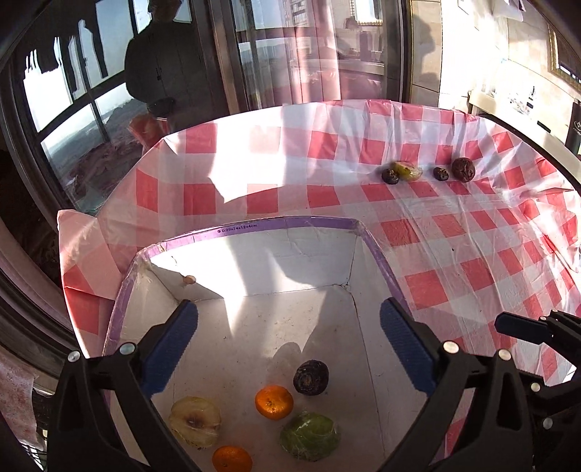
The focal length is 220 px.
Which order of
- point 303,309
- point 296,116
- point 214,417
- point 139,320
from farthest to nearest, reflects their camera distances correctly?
1. point 296,116
2. point 303,309
3. point 139,320
4. point 214,417

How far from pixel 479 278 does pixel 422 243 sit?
122 millimetres

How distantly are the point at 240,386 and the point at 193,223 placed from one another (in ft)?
0.855

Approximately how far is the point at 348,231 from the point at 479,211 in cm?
38.7

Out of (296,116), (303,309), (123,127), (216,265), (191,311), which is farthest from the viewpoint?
(123,127)

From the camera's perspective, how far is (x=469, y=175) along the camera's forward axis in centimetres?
39.2

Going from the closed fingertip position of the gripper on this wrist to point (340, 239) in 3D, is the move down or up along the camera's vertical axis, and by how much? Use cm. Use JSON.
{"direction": "up", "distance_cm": 3.5}

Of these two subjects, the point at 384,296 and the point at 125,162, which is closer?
the point at 384,296

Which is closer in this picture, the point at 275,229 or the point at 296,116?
the point at 275,229

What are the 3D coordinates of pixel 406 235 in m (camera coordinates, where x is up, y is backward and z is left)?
(0.006, -0.335, -0.193)

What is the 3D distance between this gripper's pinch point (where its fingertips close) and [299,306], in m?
0.153

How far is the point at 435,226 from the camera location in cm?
34.1

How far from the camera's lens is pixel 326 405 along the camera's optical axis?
0.189 m

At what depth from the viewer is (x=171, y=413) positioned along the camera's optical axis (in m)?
0.162

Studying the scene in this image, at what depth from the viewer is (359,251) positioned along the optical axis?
21.9cm

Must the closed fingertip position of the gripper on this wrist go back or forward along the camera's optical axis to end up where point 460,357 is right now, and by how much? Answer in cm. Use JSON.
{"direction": "back", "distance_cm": 7.5}

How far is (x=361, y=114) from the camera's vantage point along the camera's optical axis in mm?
365

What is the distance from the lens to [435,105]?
45.6 centimetres

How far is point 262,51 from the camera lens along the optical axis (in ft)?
1.458

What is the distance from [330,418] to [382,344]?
101 millimetres

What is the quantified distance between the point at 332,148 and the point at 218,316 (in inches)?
14.00

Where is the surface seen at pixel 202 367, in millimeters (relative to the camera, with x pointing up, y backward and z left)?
(-157, -228, 107)

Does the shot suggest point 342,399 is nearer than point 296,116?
Yes

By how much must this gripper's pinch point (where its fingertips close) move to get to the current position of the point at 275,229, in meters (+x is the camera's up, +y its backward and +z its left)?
(0.045, -0.090, 0.014)

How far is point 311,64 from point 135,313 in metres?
0.703

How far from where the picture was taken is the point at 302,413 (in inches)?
7.34

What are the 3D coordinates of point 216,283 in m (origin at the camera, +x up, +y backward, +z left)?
(-0.057, -0.272, 0.093)
